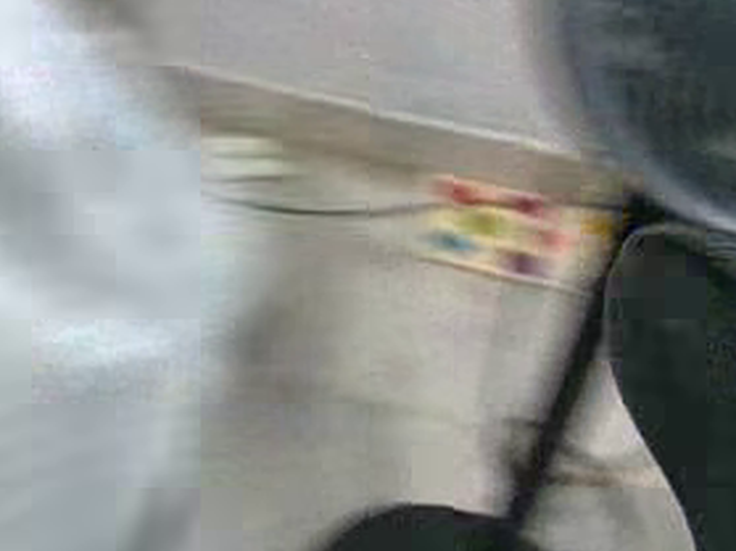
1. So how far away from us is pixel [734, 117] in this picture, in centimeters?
Close to 51.2 centimeters.
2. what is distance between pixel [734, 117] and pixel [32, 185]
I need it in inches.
15.6 inches
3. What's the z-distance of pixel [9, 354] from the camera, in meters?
Pixel [9, 354] sits about 0.175 meters away.
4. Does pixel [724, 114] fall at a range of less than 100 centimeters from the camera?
Yep
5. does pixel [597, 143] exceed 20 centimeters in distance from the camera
Yep
